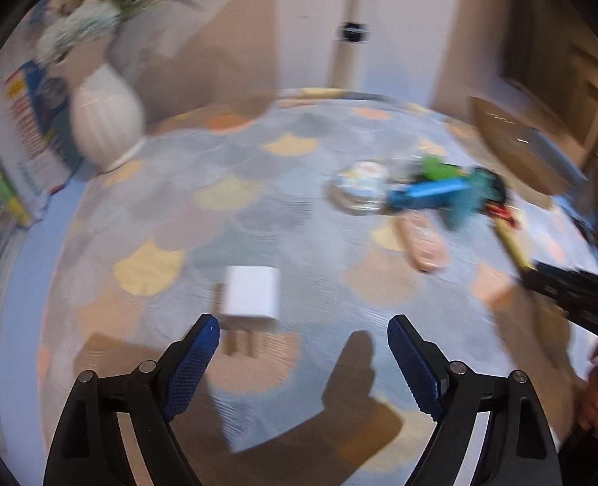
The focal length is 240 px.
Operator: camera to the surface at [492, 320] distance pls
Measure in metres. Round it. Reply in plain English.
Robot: The range from the camera to the surface at [492, 320] is 0.13 m.
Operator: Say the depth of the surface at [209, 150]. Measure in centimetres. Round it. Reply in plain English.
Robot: From the viewpoint of this photo, the surface at [209, 150] is 23 cm away.
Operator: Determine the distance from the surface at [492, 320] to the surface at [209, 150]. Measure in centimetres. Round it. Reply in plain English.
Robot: In the real scene, the surface at [492, 320] and the surface at [209, 150] are separated by 30 cm, point to point.
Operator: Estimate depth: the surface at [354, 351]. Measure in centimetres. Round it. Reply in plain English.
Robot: The camera sees the surface at [354, 351] at a depth of 12 cm.
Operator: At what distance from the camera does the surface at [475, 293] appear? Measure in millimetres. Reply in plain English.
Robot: Seen from the camera, the surface at [475, 293] lies at a depth of 145 mm.
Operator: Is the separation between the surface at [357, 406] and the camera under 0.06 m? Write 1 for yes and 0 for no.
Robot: 0
